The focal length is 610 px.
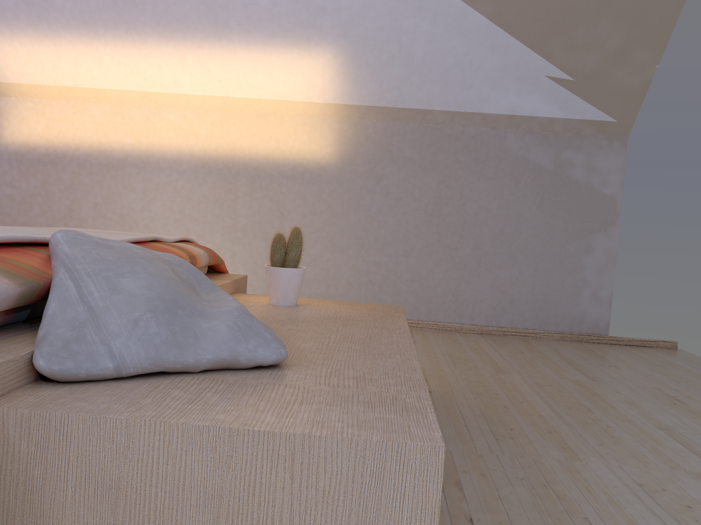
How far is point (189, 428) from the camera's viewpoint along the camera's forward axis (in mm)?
829

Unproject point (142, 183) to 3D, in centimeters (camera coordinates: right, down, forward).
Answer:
(-128, -49, 374)

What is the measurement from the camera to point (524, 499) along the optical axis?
1.38 metres

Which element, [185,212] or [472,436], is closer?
[472,436]

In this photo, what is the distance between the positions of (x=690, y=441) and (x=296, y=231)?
143 centimetres

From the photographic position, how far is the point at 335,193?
12.1ft

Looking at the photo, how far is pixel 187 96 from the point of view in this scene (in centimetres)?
363

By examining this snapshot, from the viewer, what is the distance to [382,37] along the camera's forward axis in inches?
129

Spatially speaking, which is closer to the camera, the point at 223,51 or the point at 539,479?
the point at 539,479

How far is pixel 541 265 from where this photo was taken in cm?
365

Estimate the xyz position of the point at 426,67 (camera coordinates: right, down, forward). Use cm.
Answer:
(42, -109, 337)

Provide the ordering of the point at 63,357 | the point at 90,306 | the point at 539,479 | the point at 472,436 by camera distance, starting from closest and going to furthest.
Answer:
the point at 63,357
the point at 90,306
the point at 539,479
the point at 472,436

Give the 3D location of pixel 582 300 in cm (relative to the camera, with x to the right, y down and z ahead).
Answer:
(140, 23, 365)

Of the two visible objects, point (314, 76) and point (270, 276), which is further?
point (314, 76)

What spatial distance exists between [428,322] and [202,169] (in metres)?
1.67

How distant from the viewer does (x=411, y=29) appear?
10.6 ft

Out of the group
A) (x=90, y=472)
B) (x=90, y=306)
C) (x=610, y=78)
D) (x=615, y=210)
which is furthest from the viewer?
(x=615, y=210)

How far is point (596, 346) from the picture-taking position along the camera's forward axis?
351 centimetres

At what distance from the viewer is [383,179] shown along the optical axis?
3.67 metres

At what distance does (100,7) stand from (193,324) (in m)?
2.82

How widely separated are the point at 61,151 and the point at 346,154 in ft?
5.78

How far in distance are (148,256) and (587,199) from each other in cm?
300

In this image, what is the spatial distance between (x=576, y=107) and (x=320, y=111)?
1483 mm
